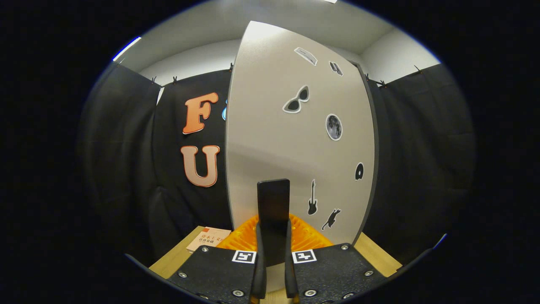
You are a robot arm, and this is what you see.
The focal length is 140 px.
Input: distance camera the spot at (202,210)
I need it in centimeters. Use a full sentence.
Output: The spot at (202,210) sits 72.9 centimeters from the camera.
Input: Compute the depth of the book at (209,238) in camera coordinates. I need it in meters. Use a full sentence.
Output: From the lens, the book at (209,238) is about 0.492 meters away.
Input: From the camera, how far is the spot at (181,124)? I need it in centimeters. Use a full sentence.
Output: From the lens, the spot at (181,124) is about 74.7 centimeters away.
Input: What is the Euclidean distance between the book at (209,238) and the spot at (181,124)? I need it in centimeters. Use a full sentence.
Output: The estimated distance from the spot at (181,124) to the book at (209,238) is 80.2 centimeters.
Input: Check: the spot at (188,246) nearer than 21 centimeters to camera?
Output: nope
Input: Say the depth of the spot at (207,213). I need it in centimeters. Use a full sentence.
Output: The range from the camera to the spot at (207,213) is 72.7 centimeters.
